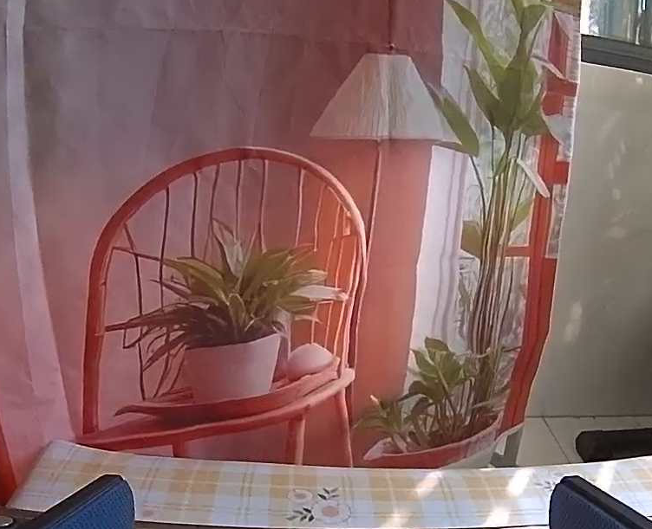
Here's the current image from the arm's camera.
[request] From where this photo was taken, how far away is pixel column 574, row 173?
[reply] It's roughly 1.53m from the lens.
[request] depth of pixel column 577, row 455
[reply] Pixel column 577, row 455 sits about 1.55m away.
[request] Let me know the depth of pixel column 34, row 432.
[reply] Around 0.70m.
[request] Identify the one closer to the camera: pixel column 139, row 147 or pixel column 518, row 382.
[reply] Looks like pixel column 139, row 147.
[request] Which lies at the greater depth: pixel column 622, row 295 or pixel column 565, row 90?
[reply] Pixel column 622, row 295 is the more distant one.
